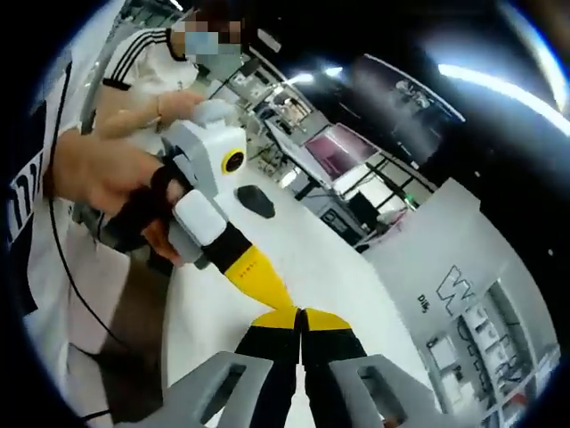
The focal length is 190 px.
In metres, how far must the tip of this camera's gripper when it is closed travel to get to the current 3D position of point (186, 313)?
0.119

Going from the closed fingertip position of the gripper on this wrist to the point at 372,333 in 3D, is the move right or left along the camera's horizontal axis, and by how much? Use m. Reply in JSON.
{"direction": "right", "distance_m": 0.206}

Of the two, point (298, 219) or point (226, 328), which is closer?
point (226, 328)

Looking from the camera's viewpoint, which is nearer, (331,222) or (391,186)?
(331,222)

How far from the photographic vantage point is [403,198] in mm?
3611

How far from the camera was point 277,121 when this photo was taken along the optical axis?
4309 mm

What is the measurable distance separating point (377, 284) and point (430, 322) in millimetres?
2041

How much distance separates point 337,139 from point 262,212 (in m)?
0.580

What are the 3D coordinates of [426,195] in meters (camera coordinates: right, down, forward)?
(2.731, -0.562, 3.275)

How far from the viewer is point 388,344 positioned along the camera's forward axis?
473 millimetres

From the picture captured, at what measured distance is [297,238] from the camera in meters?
0.488

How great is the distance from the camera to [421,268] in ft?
7.578

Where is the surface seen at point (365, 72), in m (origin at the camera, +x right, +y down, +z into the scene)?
(0.322, -0.703, 0.630)

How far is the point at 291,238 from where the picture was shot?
1.495 ft

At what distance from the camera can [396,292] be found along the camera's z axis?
241.9cm

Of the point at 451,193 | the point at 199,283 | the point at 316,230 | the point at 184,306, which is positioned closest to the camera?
the point at 184,306

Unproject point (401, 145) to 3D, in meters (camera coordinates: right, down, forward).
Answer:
(0.384, -0.282, 0.575)

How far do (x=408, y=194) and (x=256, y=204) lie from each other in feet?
13.416

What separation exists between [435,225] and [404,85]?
2.565 meters

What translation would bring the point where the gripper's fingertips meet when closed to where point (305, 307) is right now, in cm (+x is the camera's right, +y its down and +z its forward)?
(0.2, 9.0, 17.2)

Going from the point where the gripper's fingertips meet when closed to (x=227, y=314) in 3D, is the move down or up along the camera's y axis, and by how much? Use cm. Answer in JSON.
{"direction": "down", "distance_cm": 4.5}

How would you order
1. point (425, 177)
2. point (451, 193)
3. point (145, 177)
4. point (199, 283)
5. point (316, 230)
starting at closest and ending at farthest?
point (145, 177) → point (199, 283) → point (316, 230) → point (451, 193) → point (425, 177)

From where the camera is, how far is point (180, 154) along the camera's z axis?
108 millimetres

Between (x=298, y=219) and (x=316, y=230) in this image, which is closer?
(x=298, y=219)

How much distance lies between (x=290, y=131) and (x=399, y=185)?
10.345ft

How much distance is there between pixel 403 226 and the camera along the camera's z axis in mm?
2691

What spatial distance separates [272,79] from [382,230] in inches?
187.32
